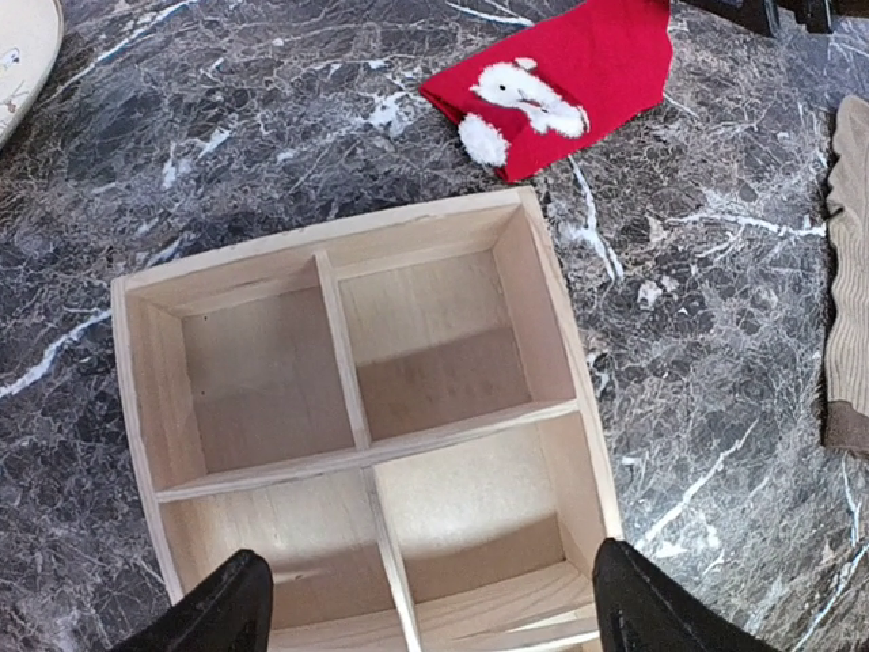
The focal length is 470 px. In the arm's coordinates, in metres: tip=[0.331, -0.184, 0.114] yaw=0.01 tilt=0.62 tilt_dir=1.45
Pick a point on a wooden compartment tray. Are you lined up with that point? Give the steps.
Wooden compartment tray: at (550, 313)
Where the gripper would land if it went straight down: (407, 498)
Gap right in the image: about 0.048 m
Gap up in the image: about 0.069 m
Image right, in the arm's axes = (cos(yaw), sin(yaw)) = (cos(0.01), sin(0.01)) = (1.000, 0.010)
Image up, in the arm's axes = (-sin(yaw), cos(yaw)) = (-0.010, 1.000)
Move = gap right * image right + gap up * image up = 0.048 * (1.000, 0.010) + 0.069 * (-0.010, 1.000) = (0.047, 0.069) m
Target = tip + move = (0.331, -0.184) + (0.047, 0.069) = (0.378, -0.115) m
Length of the move = sqrt(0.047^2 + 0.069^2) = 0.083 m
Lined up (within 0.02 m)? 0.083 >= 0.02, so no
